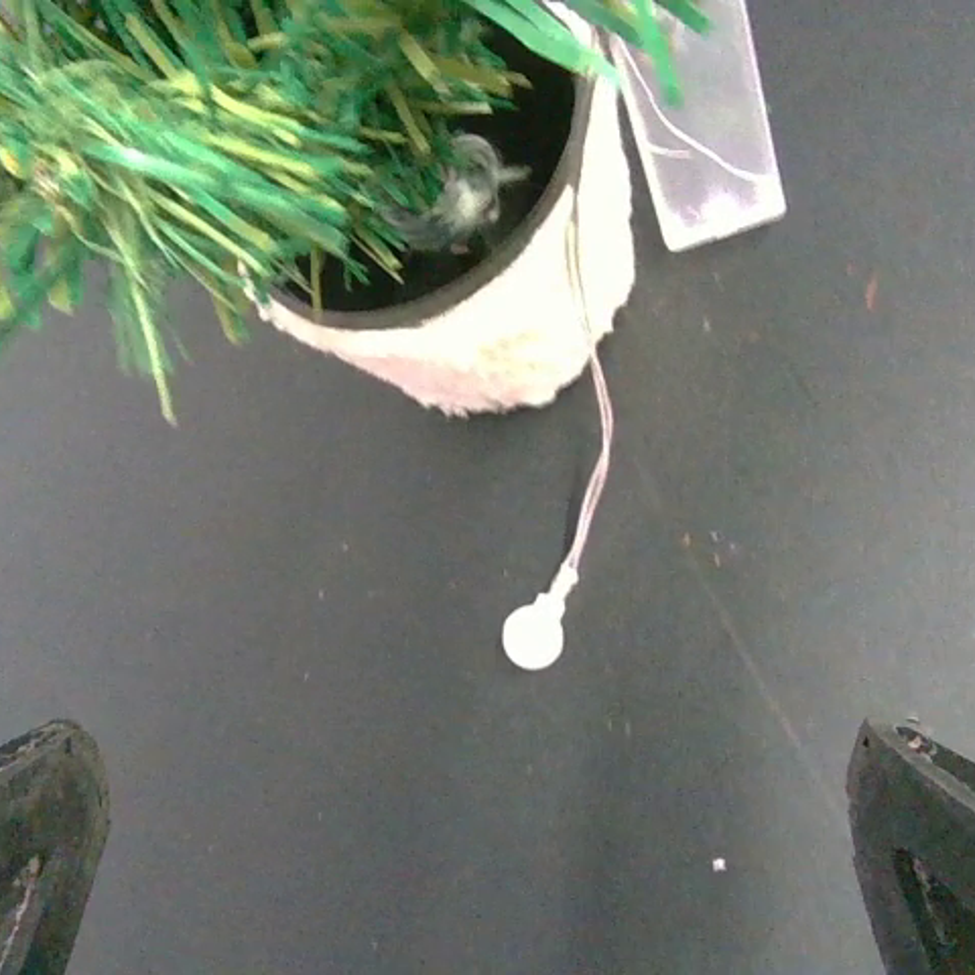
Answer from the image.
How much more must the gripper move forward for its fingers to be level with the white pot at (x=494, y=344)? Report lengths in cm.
Around 11.6 centimeters forward.
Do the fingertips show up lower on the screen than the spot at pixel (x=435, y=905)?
No.
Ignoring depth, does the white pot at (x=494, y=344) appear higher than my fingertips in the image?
Yes.
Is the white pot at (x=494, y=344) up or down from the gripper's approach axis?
It's up in the gripper's frame.
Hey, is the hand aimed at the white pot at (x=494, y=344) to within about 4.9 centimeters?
yes
